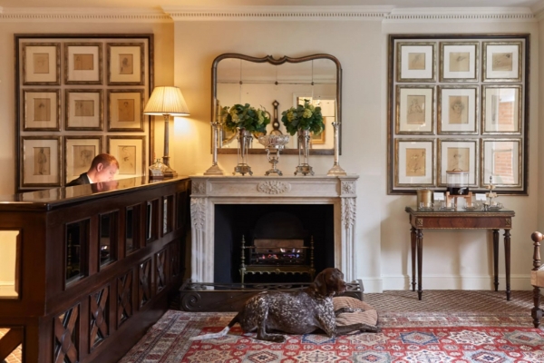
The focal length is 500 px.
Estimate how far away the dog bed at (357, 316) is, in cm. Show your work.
Edges: (334, 309), (376, 310)
Physical span: about 31.6 cm
Span in pixels = sqrt((376 - 334)^2 + (310 - 309)^2) = 42 px
Depth = focal length * physical span / span in pixels = 500 * 31.6 / 42 = 376.2 cm
